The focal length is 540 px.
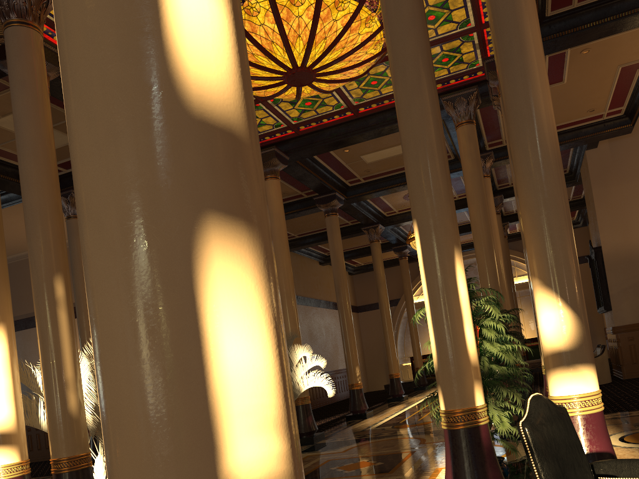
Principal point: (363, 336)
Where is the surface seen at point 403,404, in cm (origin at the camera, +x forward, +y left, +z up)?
(1631, -127, -206)

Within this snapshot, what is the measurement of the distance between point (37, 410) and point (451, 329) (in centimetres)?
469

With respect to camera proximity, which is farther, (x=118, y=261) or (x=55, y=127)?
(x=55, y=127)

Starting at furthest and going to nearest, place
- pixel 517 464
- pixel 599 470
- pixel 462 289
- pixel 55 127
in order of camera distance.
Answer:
pixel 55 127 → pixel 517 464 → pixel 462 289 → pixel 599 470

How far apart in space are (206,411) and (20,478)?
592cm

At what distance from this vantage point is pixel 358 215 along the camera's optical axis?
1655cm

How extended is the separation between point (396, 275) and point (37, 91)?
2193 centimetres

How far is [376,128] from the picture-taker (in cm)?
1064

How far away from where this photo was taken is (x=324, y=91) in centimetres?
857

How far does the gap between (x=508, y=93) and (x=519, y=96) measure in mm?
109

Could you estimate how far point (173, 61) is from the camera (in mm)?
912

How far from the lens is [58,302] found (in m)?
5.42

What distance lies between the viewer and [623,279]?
44.5 feet

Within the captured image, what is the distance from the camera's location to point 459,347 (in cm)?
413

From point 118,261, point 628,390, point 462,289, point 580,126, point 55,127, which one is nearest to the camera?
point 118,261

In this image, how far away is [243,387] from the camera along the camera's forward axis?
91cm

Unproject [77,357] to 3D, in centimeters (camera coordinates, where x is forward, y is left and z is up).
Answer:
(551, 289, -21)

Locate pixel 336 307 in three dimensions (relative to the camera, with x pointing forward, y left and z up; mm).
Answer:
(24436, 1198, 1304)

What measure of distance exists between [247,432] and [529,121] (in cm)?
379

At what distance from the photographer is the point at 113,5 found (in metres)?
0.90

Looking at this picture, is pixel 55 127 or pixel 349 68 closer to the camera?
pixel 349 68

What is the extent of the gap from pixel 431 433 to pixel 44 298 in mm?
6292

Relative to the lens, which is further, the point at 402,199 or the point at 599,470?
the point at 402,199
